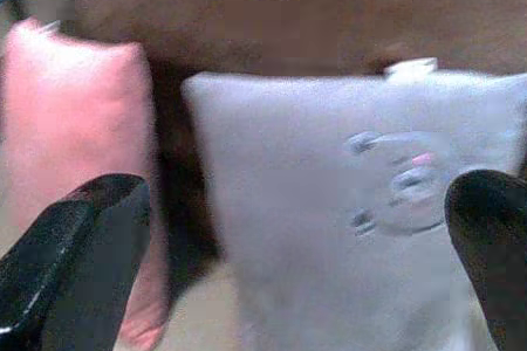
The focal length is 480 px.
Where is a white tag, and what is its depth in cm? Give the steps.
Location: (411, 69)
Opposite edges: (384, 72), (437, 66)
Size in pixels = √((437 - 384)² + (72 - 66)²) = 53 px
True size ≈ 4.1 cm
Distance = focal length × true size / size in pixels = 480 × 4.1 / 53 = 37.1 cm
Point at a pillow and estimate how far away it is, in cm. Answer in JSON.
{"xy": [330, 173], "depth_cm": 36.4}
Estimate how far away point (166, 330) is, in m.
0.65
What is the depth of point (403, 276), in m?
0.37
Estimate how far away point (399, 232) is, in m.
0.36
